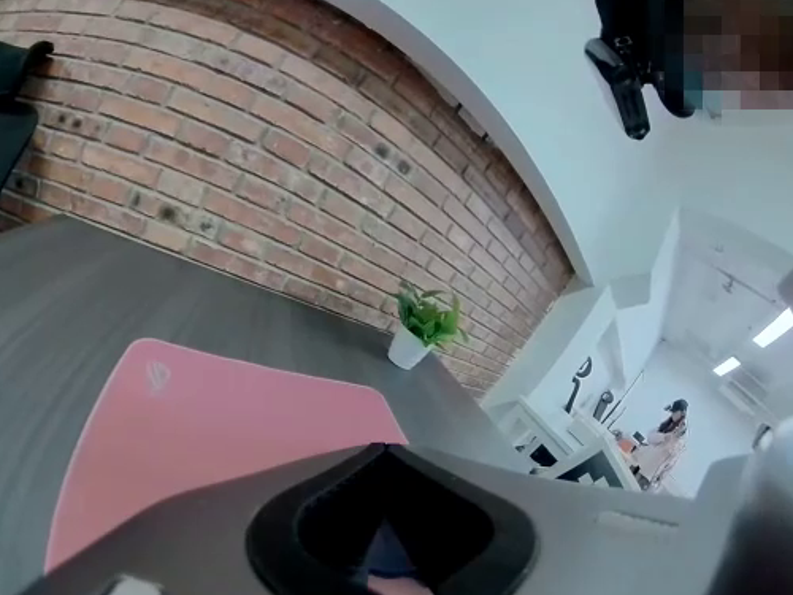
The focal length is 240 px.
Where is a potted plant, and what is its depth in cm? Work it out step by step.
Position in the image: (429, 319)
Edge pixels: (401, 324), (463, 332)
Apparent size = √((463 - 401)² + (332 - 324)²) = 63 px
True size ≈ 15.2 cm
Distance = focal length · true size / apparent size = 240 · 15.2 / 63 = 57.9 cm
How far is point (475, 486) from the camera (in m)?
0.07
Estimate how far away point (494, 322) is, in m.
0.98
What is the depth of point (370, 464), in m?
0.09
